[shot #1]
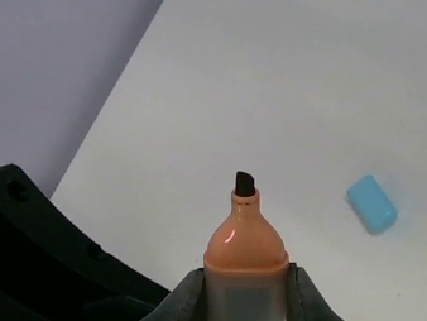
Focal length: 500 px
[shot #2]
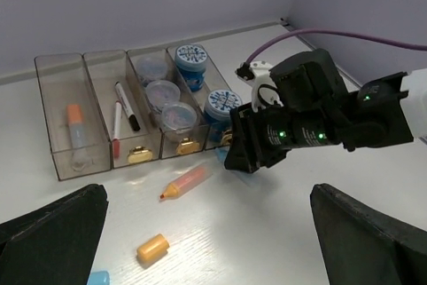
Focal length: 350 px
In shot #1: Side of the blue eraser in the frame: right.
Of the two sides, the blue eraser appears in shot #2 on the left.
